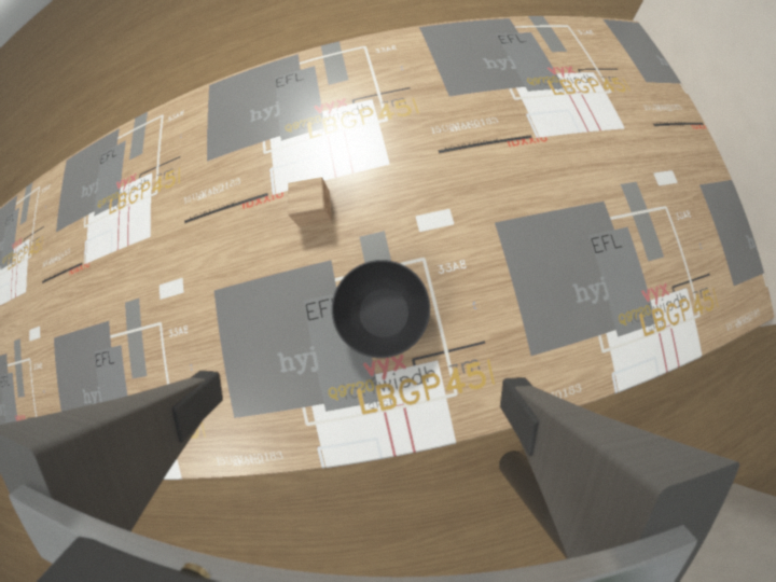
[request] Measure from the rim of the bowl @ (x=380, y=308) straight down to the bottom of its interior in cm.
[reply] 3.9
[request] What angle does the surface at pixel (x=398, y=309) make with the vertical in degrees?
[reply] 90
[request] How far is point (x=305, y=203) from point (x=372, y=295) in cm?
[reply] 12.7
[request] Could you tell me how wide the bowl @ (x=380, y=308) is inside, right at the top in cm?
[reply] 9.6
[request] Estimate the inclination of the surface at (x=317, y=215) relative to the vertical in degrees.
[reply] 2
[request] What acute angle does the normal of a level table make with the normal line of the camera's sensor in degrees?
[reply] 11
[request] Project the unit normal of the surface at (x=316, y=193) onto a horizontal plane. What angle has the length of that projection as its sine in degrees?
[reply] 1
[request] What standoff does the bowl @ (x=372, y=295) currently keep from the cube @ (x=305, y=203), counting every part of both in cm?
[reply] 7.6
